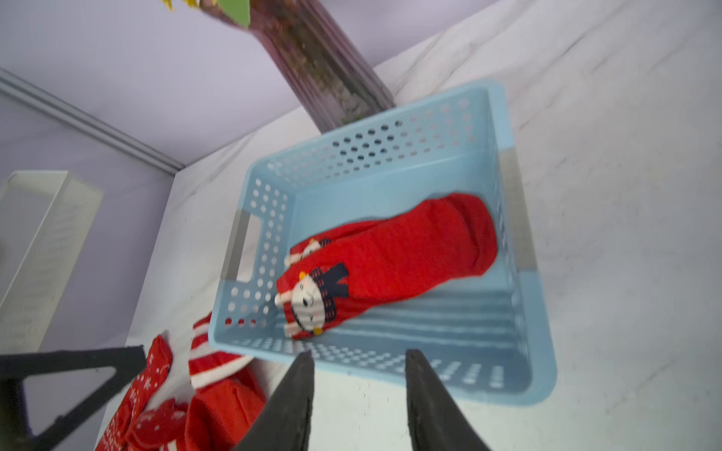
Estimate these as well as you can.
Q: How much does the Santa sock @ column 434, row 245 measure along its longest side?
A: Roughly 25.7 cm
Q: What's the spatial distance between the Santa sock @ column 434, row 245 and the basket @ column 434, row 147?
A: Roughly 10.1 cm
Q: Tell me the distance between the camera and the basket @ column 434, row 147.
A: Roughly 27.9 cm
